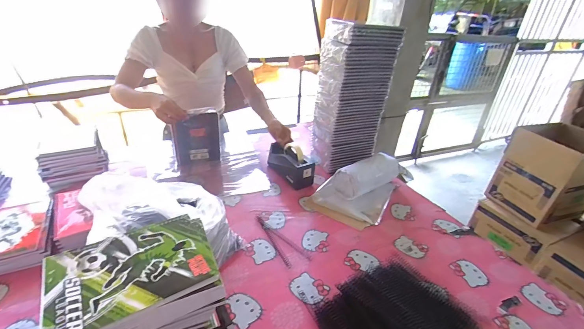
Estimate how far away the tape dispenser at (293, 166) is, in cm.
102.8
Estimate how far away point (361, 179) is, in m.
0.955
